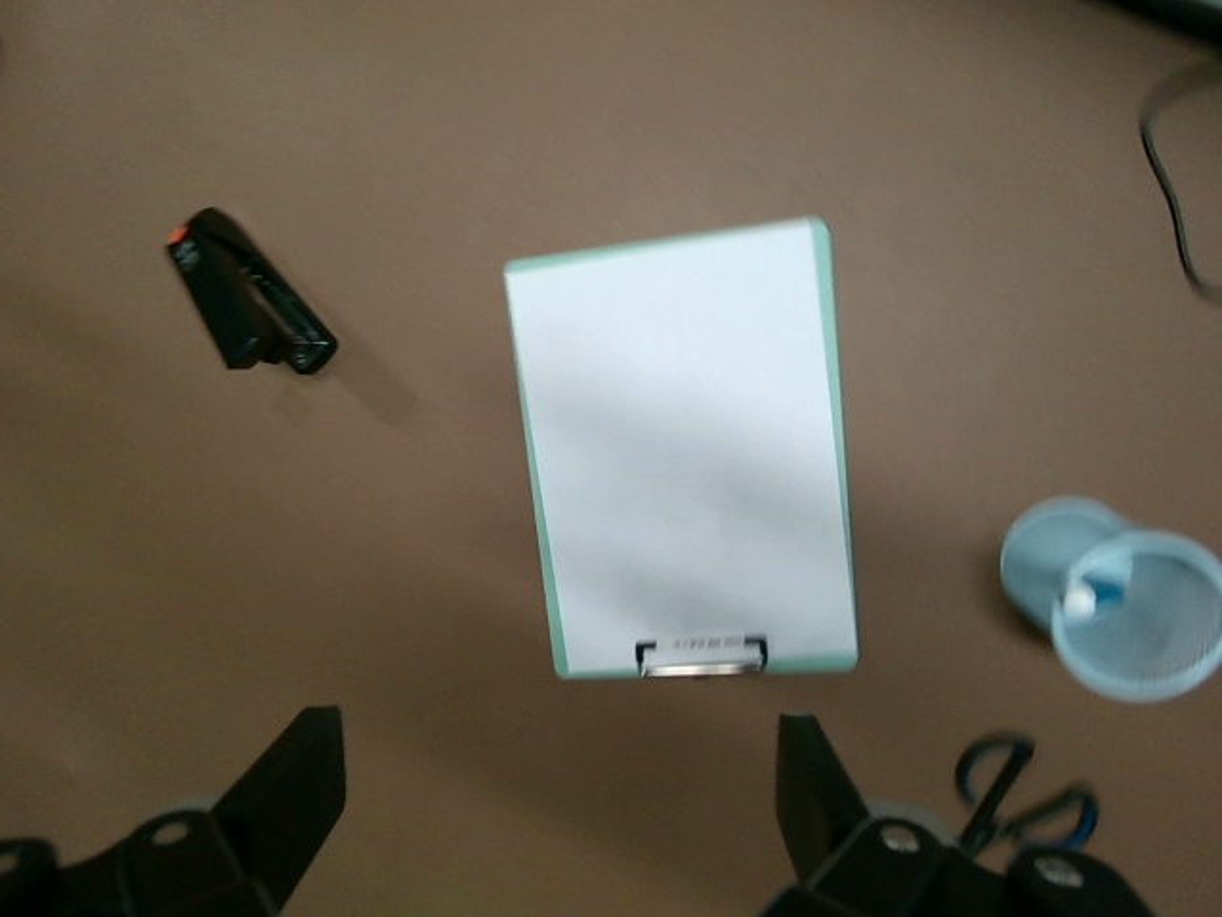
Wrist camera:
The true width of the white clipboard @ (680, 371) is 0.22 m.
